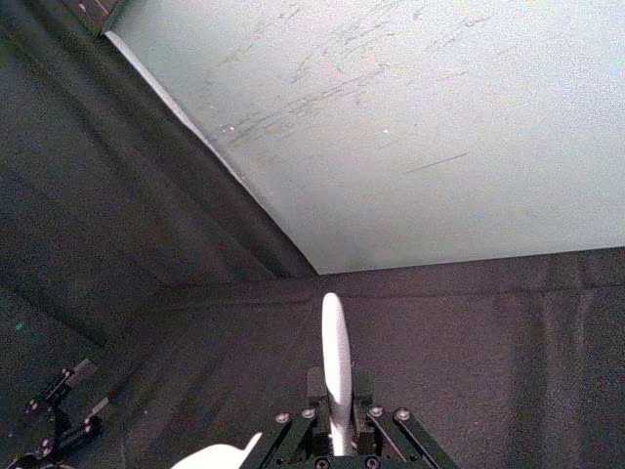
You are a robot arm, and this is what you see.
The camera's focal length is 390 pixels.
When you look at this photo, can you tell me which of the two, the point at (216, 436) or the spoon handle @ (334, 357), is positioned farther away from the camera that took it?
The point at (216, 436) is the more distant one.
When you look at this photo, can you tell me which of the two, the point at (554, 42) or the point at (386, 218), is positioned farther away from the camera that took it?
The point at (386, 218) is the more distant one.
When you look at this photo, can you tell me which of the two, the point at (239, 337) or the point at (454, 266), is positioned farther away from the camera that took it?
The point at (239, 337) is the more distant one.
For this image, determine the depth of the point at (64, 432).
Roughly 409 millimeters.
